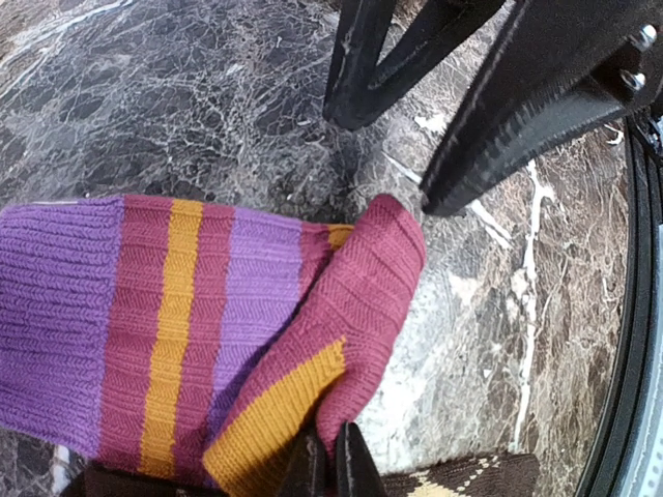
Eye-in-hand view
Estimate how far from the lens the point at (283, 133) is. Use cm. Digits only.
13.3

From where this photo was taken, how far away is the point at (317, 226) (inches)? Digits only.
4.5

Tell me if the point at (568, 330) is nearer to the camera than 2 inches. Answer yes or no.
No.

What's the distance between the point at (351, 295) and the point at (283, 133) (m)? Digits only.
0.072

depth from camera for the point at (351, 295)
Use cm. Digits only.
10.0

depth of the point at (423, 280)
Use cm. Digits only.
13.2

